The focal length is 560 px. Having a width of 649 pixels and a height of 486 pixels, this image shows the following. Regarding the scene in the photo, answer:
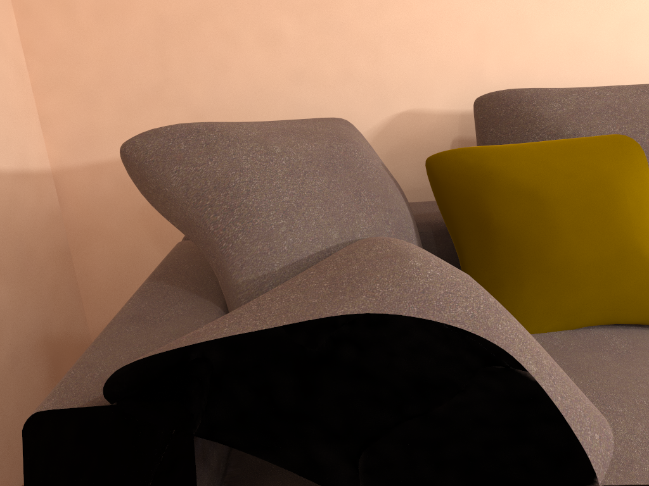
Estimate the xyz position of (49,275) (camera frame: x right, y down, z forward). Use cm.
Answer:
(-99, 12, 202)

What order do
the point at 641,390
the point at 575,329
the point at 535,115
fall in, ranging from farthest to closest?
the point at 535,115 > the point at 575,329 > the point at 641,390

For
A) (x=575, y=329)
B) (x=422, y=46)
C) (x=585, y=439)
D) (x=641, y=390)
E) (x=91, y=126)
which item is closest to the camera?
(x=585, y=439)

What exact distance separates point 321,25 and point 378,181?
0.75 metres

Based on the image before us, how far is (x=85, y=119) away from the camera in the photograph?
199cm

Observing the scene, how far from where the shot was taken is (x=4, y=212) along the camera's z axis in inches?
69.9

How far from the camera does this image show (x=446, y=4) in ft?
5.96

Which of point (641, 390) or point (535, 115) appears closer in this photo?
point (641, 390)

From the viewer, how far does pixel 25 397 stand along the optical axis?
1833mm

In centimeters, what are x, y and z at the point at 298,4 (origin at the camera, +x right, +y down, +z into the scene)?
(-8, -78, 183)

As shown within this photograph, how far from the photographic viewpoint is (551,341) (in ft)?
4.24

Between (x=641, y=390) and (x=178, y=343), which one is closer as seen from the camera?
(x=178, y=343)

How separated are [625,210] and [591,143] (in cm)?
21

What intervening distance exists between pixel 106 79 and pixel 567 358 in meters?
1.68

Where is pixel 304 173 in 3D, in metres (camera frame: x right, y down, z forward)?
(-0.04, -0.16, 1.25)

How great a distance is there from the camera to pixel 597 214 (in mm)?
1313

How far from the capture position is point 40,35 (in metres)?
1.90

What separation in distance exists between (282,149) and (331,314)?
0.51 meters

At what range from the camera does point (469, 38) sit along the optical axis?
1.85 m

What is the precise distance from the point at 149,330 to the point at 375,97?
119cm

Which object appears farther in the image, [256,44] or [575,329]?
[256,44]

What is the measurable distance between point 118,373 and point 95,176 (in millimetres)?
1368

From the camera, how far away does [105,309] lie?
225 cm
